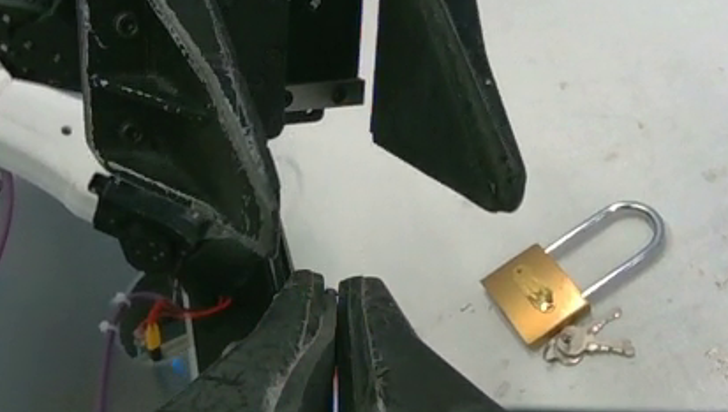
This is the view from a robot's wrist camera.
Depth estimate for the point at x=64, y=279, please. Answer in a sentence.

In camera coordinates, the point at x=64, y=279 has a depth of 67.9 centimeters.

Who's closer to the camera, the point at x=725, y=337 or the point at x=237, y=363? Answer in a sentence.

Looking at the point at x=725, y=337 and the point at x=237, y=363, what sits nearer the lens is the point at x=237, y=363.

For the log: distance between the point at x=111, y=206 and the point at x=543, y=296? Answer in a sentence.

The segment joining the point at x=111, y=206 and the point at x=543, y=296 has a length of 27.7 centimeters.

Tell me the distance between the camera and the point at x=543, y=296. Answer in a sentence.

The camera sees the point at x=543, y=296 at a depth of 47.6 centimeters.

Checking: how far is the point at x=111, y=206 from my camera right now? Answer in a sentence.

The range from the camera to the point at x=111, y=206 is 48.3 centimeters.

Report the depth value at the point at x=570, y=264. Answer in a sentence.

From the viewpoint of this photo, the point at x=570, y=264 is 49.6 centimeters away.

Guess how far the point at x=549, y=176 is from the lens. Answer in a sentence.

From the lens, the point at x=549, y=176 is about 54.0 centimeters away.

